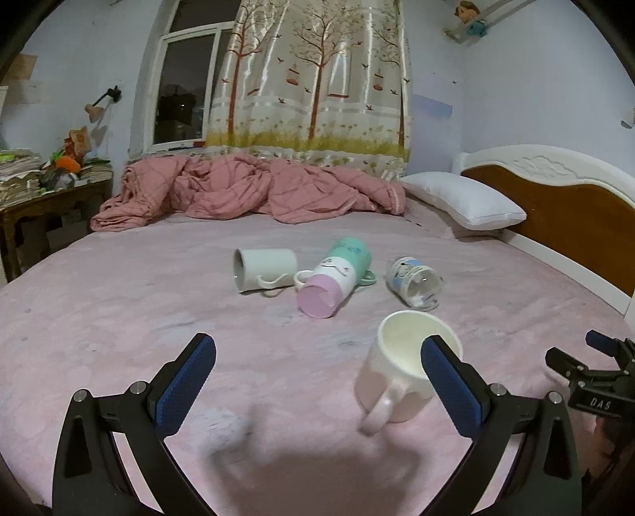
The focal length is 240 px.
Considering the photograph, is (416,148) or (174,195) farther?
(416,148)

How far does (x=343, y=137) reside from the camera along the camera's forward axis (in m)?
1.260

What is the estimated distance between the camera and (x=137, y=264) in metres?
0.514

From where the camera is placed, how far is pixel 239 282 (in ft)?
1.507

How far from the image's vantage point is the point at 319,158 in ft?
4.343

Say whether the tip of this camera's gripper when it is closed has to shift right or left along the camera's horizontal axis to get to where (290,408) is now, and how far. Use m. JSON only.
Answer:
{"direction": "left", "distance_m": 0.026}

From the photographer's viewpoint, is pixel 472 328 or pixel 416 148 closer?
pixel 472 328

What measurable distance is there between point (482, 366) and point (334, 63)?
62.25 inches

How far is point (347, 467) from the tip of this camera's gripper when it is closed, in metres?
0.141

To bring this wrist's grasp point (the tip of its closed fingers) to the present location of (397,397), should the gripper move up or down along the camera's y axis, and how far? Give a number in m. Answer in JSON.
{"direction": "down", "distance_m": 0.072}

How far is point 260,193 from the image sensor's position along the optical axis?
3.462 feet

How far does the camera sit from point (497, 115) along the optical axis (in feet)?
3.244

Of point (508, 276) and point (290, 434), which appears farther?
point (508, 276)

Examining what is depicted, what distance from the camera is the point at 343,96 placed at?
1.149m

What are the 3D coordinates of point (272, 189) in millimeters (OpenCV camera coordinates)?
(-203, -356, 1095)

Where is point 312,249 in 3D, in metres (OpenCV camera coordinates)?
(-0.012, -0.046, 0.704)

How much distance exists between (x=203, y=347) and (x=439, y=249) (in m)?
0.849

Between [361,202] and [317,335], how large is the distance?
100.2 cm

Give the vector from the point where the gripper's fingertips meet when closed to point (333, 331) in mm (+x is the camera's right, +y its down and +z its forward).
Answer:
(26, 65, 225)

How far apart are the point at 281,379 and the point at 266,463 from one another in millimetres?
109

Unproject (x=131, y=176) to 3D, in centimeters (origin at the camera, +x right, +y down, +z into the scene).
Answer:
(-79.3, -38.0, 77.2)

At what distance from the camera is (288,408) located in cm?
21.6

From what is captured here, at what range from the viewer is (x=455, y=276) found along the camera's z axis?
1.896ft

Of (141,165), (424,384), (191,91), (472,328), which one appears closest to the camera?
(424,384)

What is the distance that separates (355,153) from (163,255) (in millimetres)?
1152

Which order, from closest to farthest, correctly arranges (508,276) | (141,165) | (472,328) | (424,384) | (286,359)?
(424,384) → (286,359) → (472,328) → (508,276) → (141,165)

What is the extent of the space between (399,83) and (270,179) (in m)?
1.007
